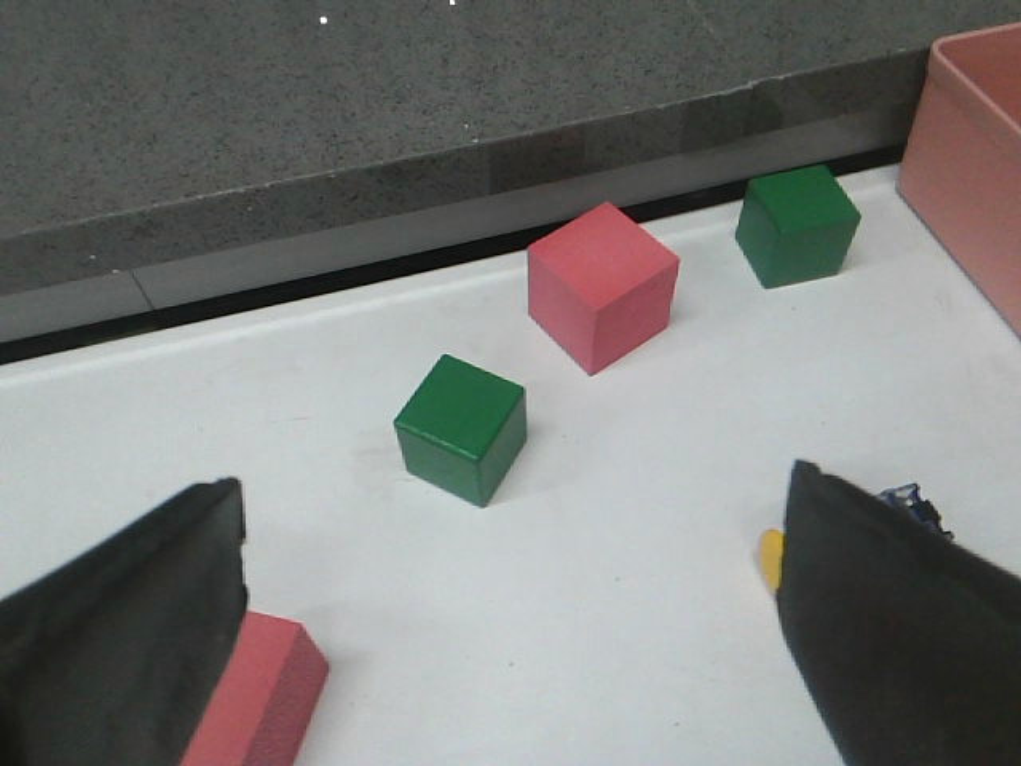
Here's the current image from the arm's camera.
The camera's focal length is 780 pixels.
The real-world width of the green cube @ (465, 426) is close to 7 cm.
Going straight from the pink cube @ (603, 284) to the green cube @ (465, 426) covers 11 cm.
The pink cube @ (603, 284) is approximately 9 cm in width.
